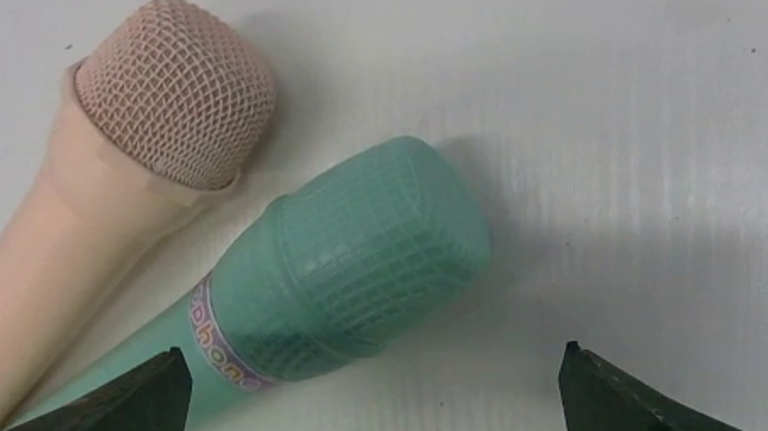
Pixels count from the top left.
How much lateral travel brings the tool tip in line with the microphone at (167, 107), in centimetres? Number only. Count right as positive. -4.7
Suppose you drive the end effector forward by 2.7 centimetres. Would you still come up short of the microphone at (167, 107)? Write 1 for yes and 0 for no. 1
